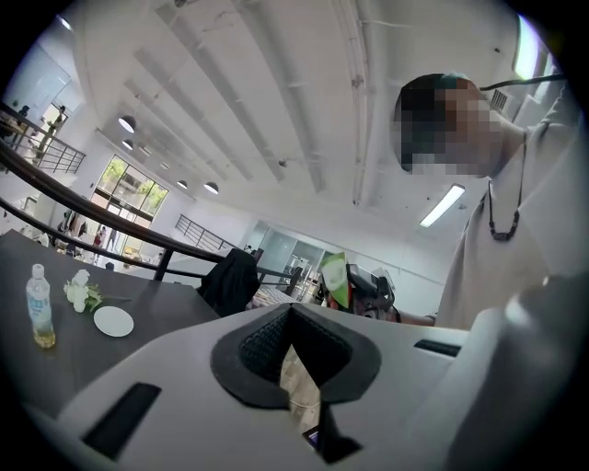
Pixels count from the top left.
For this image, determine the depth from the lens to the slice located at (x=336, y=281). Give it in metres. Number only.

0.2

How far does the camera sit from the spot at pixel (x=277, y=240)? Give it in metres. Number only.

5.6

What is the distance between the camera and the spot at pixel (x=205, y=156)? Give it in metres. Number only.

4.1

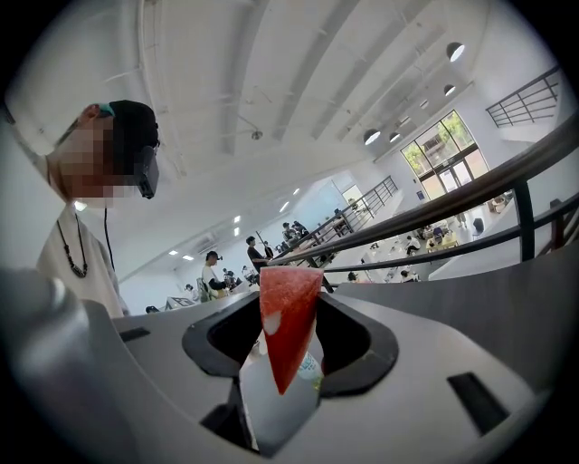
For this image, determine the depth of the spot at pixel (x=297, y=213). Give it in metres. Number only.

6.6

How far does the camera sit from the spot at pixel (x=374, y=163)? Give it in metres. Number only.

5.3

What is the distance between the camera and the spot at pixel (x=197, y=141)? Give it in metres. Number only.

1.9

